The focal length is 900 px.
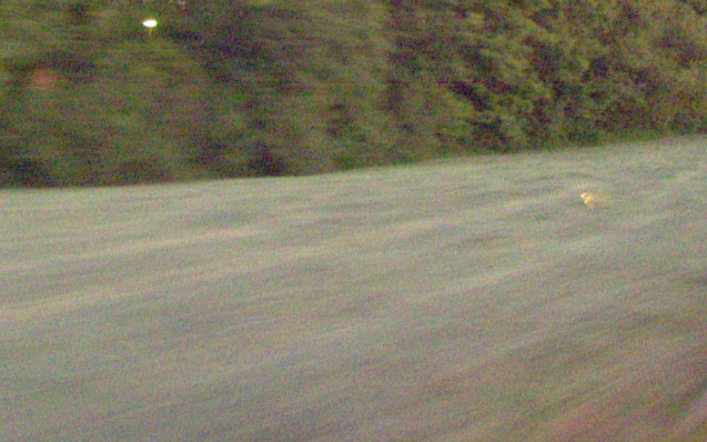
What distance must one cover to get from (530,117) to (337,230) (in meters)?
22.1

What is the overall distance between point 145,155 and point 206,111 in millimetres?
2461

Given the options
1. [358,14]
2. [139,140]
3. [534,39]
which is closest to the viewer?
[139,140]

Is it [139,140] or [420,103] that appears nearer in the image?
[139,140]

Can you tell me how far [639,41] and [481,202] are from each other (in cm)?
2365

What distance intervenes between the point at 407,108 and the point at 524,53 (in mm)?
5410

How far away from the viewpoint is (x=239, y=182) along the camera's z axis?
1748 cm

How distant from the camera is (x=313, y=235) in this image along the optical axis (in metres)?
9.54

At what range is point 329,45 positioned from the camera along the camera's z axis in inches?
818

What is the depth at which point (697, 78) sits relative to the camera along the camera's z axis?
1412 inches

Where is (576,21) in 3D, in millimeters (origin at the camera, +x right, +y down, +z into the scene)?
(8435, -7334, 34893)

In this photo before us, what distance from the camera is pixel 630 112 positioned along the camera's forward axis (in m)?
37.8

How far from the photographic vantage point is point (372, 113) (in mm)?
24484

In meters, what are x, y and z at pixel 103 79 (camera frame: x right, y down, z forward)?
(-5.53, -2.98, 19.34)

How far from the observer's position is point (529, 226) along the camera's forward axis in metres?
10.2

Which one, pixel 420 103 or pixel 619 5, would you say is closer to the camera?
pixel 420 103

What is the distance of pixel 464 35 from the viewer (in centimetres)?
2721

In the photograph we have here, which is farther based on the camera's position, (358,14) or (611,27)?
(611,27)

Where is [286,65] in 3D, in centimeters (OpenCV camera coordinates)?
(-157, -349, 2089)

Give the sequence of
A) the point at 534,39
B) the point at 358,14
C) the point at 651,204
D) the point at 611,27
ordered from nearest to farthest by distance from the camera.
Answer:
the point at 651,204
the point at 358,14
the point at 534,39
the point at 611,27

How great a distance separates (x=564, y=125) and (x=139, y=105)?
1860 centimetres

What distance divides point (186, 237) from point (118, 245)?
849mm

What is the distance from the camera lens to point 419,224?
34.4ft
